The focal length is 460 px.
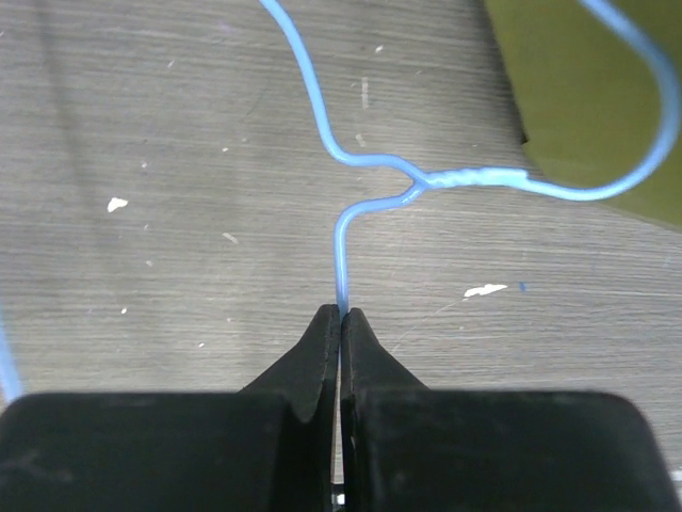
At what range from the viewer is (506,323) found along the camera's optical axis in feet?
1.045

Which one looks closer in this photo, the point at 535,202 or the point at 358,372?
the point at 358,372

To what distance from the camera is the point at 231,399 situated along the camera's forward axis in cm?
3.4

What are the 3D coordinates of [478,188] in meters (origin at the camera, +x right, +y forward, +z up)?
(0.087, 0.291, 0.043)

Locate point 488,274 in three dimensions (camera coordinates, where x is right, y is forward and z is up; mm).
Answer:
(99, 307, -13)

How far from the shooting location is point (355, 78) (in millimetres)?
262

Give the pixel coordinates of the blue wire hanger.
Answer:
(337,257)

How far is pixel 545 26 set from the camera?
196 mm

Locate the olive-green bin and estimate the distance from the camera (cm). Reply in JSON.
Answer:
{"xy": [584, 96], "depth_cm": 19.2}

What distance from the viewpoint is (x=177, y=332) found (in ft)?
0.923

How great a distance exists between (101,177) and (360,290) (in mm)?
163

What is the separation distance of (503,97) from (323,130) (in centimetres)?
11.2

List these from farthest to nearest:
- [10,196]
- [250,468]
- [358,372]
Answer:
1. [10,196]
2. [358,372]
3. [250,468]

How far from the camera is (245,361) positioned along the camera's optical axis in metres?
0.293

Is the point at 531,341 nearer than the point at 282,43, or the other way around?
the point at 282,43

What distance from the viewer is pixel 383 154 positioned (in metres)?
0.275

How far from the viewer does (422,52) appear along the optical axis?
0.868ft

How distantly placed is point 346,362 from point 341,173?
19.1 cm

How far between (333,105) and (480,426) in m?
0.252
